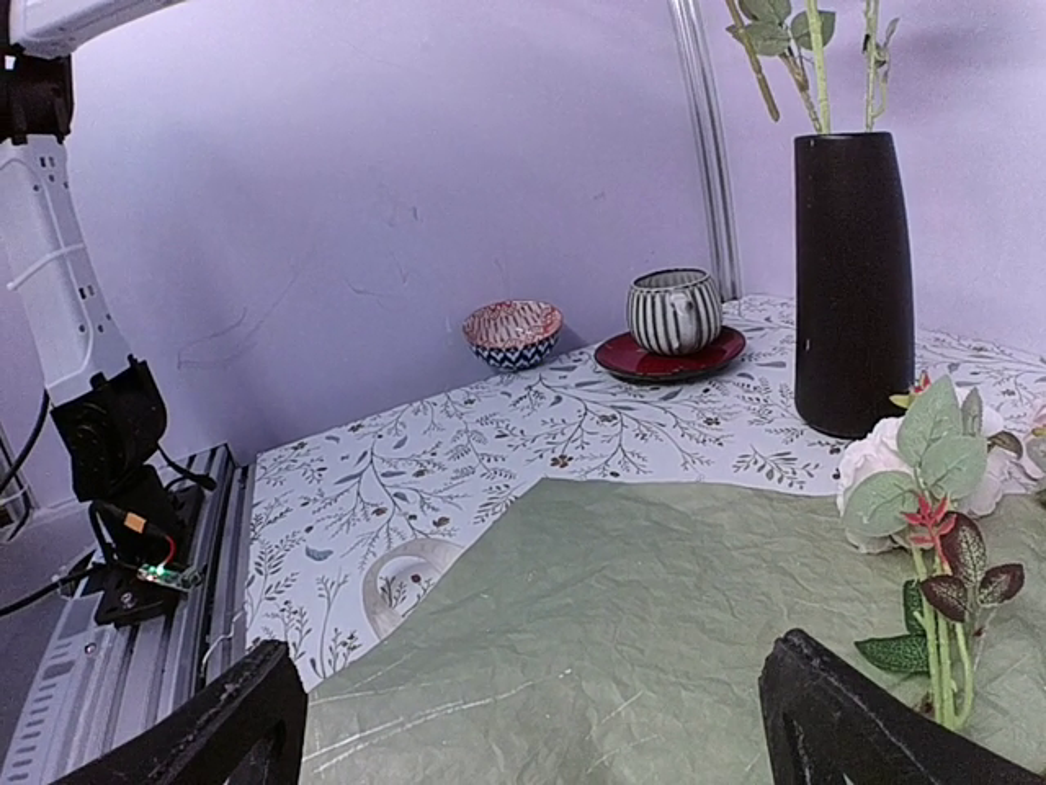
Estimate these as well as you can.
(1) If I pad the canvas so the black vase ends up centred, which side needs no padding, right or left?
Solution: left
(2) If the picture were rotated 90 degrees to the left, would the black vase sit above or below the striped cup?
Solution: above
